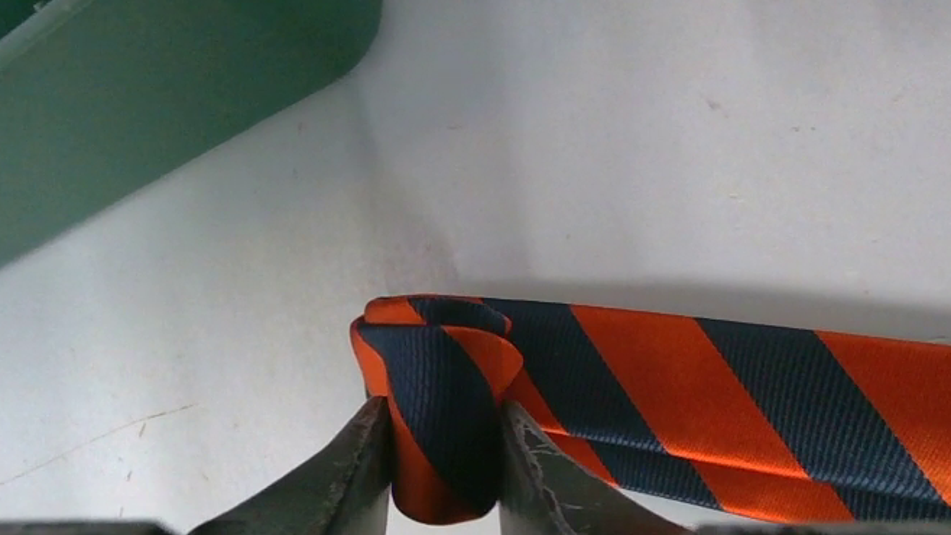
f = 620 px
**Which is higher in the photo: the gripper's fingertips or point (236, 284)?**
Point (236, 284) is higher in the photo.

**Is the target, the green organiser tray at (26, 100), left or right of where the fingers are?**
Going by the photo, left.

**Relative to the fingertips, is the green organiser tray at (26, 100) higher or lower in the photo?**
The green organiser tray at (26, 100) is higher in the photo.

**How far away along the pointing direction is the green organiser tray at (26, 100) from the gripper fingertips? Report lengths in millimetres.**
Approximately 67 mm.

